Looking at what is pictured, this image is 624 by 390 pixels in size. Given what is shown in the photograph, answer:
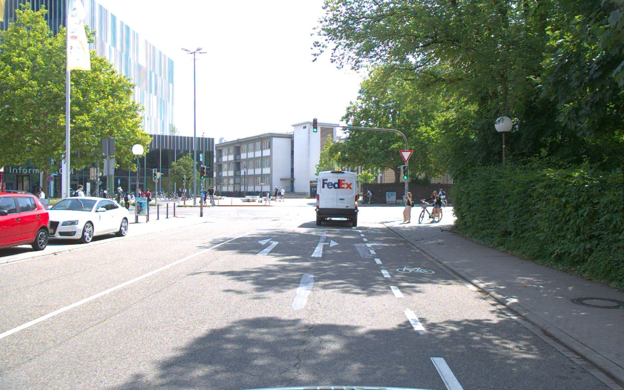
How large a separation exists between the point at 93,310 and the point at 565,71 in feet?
30.3

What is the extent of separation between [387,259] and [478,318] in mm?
5999

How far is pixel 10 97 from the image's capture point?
2937 centimetres

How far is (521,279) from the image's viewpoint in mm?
9473

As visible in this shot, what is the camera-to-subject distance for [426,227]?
77.1 ft

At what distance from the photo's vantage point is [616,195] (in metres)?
8.51

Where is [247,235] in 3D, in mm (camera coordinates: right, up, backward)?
(-2549, -1529, -19253)

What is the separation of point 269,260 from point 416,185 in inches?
2106

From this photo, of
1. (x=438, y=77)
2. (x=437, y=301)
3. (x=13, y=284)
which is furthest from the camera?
(x=438, y=77)

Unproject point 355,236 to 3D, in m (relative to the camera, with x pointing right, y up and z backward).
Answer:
(1.43, -1.58, -19.43)

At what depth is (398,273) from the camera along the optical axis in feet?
34.4

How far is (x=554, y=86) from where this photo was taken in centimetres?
1050

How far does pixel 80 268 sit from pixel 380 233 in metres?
12.7

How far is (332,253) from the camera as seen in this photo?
1356 centimetres

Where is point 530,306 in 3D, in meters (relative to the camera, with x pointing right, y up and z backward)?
(2.94, -1.51, -7.22)

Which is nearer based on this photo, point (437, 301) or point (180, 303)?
point (180, 303)

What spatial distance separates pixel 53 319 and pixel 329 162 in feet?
243

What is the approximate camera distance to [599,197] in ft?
31.2

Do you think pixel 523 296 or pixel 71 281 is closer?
pixel 523 296

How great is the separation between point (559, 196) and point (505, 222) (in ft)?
10.4

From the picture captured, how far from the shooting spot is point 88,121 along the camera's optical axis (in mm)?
30326

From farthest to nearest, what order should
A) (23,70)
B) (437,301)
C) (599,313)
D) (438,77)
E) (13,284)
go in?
1. (23,70)
2. (438,77)
3. (13,284)
4. (437,301)
5. (599,313)

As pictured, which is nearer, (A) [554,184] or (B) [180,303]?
(B) [180,303]
